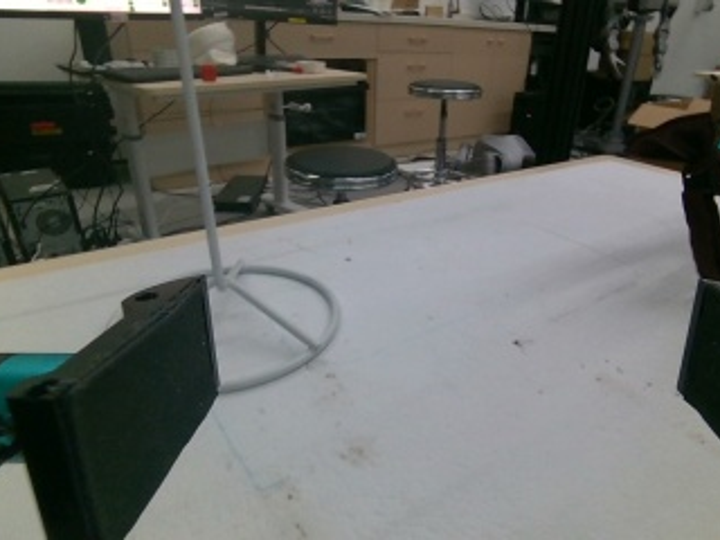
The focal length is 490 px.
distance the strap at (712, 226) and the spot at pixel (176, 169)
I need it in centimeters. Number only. 183.7
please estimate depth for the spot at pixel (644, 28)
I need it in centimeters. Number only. 326.8
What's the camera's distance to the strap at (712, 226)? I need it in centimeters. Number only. 33.3
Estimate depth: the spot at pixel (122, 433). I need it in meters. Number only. 0.066
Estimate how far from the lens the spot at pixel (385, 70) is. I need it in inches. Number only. 117.2
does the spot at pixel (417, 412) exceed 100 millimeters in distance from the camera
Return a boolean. true
